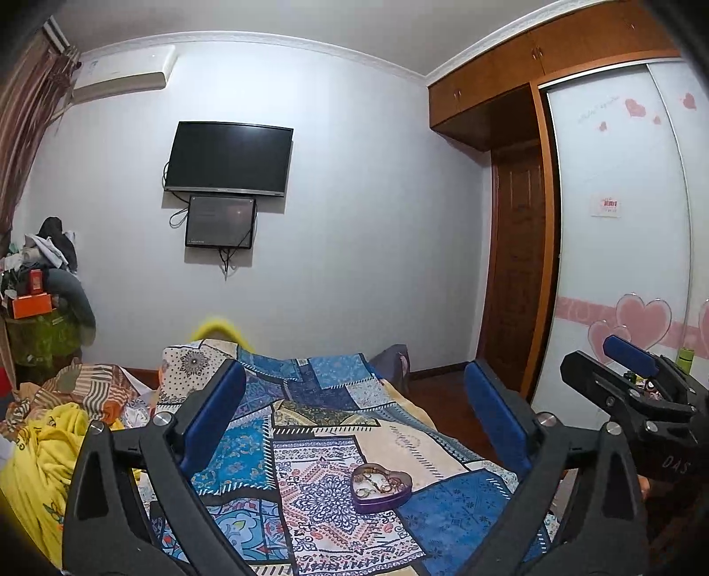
Q: Which is closer to where the photo was taken from, the spot at pixel x=480, y=355 or the spot at pixel x=297, y=457? Use a full sentence.
A: In this photo, of the spot at pixel x=480, y=355 and the spot at pixel x=297, y=457, the one closer to the camera is the spot at pixel x=297, y=457.
Q: Which is closer to where the photo was taken from, the spot at pixel x=223, y=101 or the spot at pixel x=357, y=52? Use a full sentence.
A: In this photo, of the spot at pixel x=223, y=101 and the spot at pixel x=357, y=52, the one closer to the camera is the spot at pixel x=223, y=101.
Q: Which is closer to where the photo was taken from, the spot at pixel x=525, y=360 or the spot at pixel x=257, y=422? Use a full sentence.
A: In this photo, of the spot at pixel x=525, y=360 and the spot at pixel x=257, y=422, the one closer to the camera is the spot at pixel x=257, y=422.
Q: How far does the camera sit from the spot at pixel x=418, y=279? Use a full sentence.
A: Along the camera's viewing axis, the spot at pixel x=418, y=279 is 1.98m out.
Q: The spot at pixel x=297, y=457 is how far from the spot at pixel x=223, y=101? Use a full sentence.
A: As the crow flies, the spot at pixel x=223, y=101 to the spot at pixel x=297, y=457 is 1.86m.
